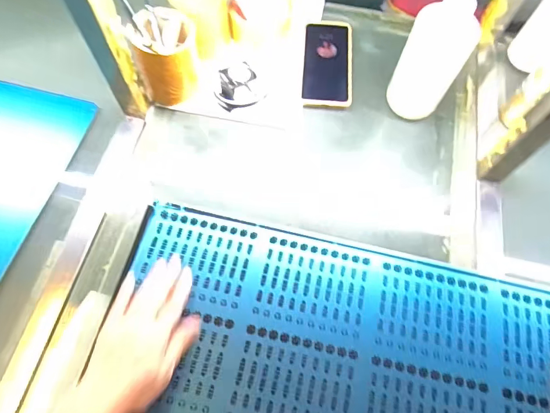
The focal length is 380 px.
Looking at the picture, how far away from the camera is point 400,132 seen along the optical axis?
0.549 meters

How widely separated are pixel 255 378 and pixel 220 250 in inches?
5.94

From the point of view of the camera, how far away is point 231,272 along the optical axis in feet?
1.487

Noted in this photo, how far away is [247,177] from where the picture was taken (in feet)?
1.701

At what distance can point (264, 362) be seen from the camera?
0.412 m

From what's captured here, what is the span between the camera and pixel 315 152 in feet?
1.765

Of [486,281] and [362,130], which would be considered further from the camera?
[362,130]

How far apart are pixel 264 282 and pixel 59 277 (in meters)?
0.245

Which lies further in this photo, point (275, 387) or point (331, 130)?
point (331, 130)

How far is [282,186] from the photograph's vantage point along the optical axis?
1.681ft

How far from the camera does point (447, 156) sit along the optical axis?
0.535 metres

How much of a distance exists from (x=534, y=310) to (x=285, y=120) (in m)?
0.400

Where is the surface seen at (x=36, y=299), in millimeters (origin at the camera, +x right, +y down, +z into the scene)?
(-280, 109, 444)

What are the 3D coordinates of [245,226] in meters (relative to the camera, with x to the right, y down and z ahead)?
(-0.037, 0.025, 0.479)

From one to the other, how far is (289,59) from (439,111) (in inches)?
9.53

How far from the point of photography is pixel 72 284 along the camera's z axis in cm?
44.7

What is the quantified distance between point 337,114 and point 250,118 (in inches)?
5.08

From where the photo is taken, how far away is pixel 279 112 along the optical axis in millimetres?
561

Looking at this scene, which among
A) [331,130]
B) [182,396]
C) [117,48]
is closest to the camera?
[182,396]

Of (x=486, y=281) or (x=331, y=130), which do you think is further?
(x=331, y=130)

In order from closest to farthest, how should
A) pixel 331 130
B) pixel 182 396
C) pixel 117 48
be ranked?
pixel 182 396 < pixel 117 48 < pixel 331 130

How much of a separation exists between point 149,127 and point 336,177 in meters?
0.278

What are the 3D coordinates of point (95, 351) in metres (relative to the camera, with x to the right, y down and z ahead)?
(-0.172, 0.139, 0.362)
